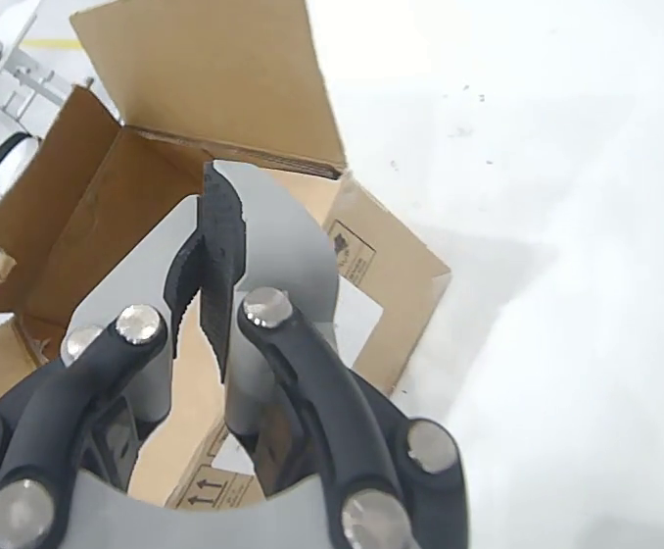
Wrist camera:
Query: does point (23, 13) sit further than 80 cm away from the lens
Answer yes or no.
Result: yes
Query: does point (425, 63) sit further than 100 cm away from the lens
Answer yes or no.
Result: no
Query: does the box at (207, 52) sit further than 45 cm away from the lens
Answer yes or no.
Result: no
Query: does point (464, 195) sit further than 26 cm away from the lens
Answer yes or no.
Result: yes
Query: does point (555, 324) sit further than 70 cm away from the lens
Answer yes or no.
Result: no
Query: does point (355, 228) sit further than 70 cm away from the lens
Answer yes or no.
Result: no
